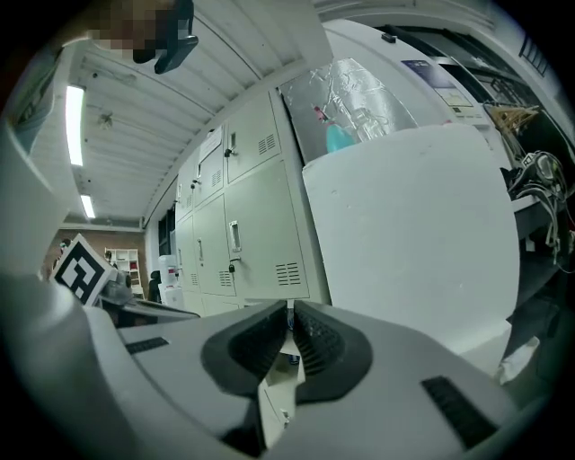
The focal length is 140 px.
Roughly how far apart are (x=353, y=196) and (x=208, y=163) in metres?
0.708

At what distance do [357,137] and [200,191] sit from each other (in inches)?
28.59

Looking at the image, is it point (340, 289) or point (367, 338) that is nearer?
point (367, 338)

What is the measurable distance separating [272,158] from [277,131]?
0.115 meters

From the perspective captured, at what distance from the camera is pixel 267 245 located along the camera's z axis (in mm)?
403

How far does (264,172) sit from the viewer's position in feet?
1.398

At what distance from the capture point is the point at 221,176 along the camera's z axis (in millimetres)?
538

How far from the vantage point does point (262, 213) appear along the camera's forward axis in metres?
0.417

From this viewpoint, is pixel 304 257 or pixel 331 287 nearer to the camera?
pixel 331 287

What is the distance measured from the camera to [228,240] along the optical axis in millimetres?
491

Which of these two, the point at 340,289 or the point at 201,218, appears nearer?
the point at 340,289

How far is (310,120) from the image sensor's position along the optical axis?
1.437 feet

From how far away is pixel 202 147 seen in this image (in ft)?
2.188

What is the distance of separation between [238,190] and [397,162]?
1.591 feet

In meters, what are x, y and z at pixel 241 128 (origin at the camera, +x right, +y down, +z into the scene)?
(-0.217, -0.463, 0.509)

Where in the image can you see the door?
(275,395)

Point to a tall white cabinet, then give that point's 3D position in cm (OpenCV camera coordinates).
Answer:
[412, 234], at (22.6, 0.6, 19.8)

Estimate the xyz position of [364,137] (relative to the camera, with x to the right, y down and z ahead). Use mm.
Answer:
(232, -293, 340)

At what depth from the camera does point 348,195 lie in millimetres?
256
